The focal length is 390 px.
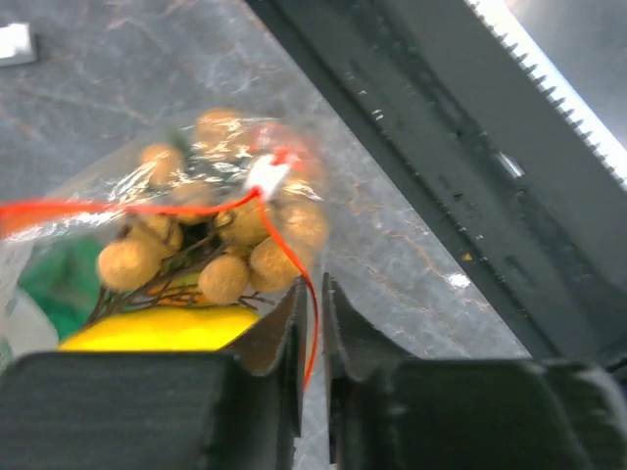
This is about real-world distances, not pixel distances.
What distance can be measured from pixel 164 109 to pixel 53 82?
13.9 centimetres

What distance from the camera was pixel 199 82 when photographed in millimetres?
363

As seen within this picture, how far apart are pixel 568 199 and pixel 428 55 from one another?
159 mm

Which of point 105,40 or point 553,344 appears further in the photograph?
point 105,40

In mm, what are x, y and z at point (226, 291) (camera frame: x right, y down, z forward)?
(-32, 19, 134)

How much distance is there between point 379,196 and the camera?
0.337 m

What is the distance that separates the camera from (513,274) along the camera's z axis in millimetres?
318

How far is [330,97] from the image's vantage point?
337mm

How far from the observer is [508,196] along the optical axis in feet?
1.015

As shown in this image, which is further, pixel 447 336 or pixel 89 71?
pixel 89 71

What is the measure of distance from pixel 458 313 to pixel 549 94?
0.190m

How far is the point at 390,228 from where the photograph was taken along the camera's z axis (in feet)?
1.112

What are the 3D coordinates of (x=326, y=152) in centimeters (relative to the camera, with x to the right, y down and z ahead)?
(0.7, -7.5, 34.3)

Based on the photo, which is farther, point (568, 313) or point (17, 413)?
point (568, 313)

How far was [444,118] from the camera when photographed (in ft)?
1.027

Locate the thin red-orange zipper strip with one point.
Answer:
(119, 208)

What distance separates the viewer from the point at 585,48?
281 millimetres

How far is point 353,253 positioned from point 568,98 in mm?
208
